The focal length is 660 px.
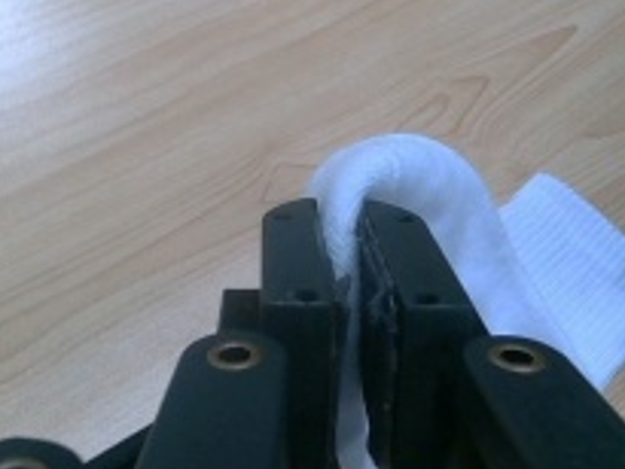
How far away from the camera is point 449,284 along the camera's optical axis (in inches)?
3.48

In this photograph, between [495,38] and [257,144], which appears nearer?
[257,144]

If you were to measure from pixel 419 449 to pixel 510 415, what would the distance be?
0.023 m

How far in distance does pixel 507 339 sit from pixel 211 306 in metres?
0.153

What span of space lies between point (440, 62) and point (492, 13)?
0.052 m

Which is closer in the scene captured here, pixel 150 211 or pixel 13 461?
pixel 13 461

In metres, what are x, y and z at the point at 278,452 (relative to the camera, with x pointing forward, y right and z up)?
(0.062, -0.003, -0.021)

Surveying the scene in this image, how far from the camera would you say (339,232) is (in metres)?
0.119

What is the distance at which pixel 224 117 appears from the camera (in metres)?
0.268

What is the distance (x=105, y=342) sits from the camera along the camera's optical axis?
208 mm

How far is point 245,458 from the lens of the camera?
60 mm

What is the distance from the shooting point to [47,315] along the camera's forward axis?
0.209m

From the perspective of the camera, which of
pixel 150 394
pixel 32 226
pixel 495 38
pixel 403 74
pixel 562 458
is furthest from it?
pixel 495 38

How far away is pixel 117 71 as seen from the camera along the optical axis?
0.890 ft

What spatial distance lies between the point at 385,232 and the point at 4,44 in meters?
0.227

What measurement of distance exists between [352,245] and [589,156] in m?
0.215

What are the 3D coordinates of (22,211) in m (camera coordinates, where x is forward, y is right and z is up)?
(0.228, -0.101, 0.008)

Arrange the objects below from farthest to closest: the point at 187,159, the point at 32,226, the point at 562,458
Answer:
the point at 187,159 > the point at 32,226 > the point at 562,458

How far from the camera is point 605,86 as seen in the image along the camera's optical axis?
1.060ft

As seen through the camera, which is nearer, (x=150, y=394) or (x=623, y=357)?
(x=150, y=394)

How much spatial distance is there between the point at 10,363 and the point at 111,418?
0.118 feet

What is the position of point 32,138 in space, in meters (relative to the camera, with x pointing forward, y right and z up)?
(0.245, -0.104, 0.036)

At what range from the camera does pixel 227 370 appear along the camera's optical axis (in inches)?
2.90
